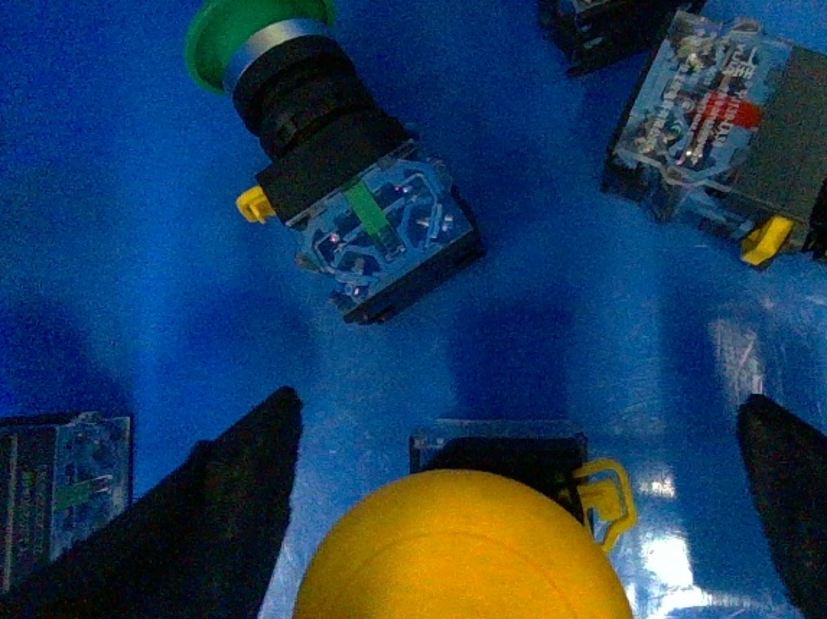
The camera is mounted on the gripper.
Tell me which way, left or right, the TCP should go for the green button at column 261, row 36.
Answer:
left
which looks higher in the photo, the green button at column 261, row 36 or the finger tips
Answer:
the green button at column 261, row 36
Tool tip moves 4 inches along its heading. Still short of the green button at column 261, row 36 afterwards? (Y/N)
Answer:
N
